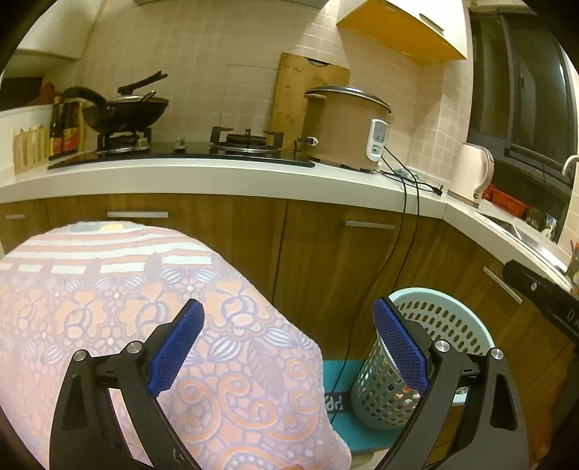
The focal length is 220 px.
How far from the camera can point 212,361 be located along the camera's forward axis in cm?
17.0

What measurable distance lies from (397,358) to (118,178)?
45.8cm

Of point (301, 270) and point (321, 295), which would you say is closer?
point (301, 270)

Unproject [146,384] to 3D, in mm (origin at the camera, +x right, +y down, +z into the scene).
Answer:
(-45, 46, 48)

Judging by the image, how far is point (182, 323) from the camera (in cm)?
8.5

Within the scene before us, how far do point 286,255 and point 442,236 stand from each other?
45.4 cm

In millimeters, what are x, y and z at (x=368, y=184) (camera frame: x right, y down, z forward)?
(163, -113, 427)

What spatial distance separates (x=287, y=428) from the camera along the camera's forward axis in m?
0.13

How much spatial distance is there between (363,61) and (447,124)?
0.52m

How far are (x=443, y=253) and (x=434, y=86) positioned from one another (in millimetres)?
896

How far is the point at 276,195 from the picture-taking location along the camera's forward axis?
399mm

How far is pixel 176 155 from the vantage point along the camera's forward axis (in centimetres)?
40.2

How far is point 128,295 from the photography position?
8.05 inches

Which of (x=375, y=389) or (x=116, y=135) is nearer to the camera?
(x=375, y=389)

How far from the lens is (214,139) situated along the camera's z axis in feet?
1.97

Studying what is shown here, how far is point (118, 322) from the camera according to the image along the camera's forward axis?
170 millimetres

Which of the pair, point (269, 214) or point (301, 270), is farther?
point (301, 270)

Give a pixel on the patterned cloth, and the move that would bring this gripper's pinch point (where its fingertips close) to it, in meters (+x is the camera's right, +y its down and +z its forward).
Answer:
(126, 290), offset (-0.197, 0.026, 0.079)
